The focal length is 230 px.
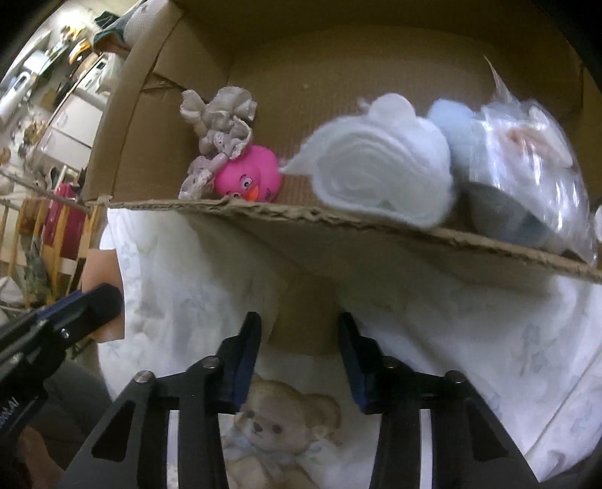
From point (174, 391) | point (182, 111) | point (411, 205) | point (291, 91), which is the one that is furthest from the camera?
point (291, 91)

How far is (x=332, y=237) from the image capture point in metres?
0.127

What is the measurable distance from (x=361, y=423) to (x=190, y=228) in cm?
18.0

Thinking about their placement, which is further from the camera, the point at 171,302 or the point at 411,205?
the point at 171,302

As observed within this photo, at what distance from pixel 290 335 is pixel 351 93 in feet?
0.531

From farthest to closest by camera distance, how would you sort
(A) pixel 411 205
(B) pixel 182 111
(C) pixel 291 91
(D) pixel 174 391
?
(C) pixel 291 91
(B) pixel 182 111
(D) pixel 174 391
(A) pixel 411 205

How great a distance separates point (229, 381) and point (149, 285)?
151mm

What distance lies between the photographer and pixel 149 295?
0.173 m

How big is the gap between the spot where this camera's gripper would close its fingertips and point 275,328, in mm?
15

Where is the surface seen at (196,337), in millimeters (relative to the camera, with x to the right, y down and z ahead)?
(-73, 55, 148)

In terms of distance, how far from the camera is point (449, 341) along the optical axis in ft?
0.319

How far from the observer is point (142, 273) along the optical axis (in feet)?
0.596

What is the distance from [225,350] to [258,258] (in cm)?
6.6

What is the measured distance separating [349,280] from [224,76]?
0.213 m

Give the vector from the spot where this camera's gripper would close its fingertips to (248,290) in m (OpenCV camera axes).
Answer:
(-0.032, -0.018, 0.012)

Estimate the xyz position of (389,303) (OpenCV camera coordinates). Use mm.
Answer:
(46, 22, 112)

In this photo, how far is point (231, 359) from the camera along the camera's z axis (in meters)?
0.084

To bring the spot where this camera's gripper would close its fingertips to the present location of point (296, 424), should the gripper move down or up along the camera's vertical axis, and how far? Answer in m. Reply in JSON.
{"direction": "down", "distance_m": 0.062}

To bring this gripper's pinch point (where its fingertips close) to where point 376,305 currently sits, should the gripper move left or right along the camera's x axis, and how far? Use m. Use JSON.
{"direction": "right", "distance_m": 0.039}

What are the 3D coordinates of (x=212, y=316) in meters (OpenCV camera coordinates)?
(-0.060, 0.038, 0.147)

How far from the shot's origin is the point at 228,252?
0.493ft

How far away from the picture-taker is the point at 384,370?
72 millimetres

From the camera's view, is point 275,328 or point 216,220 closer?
point 275,328

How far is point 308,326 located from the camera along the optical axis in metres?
0.124

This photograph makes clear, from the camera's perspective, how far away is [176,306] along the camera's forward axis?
159 mm
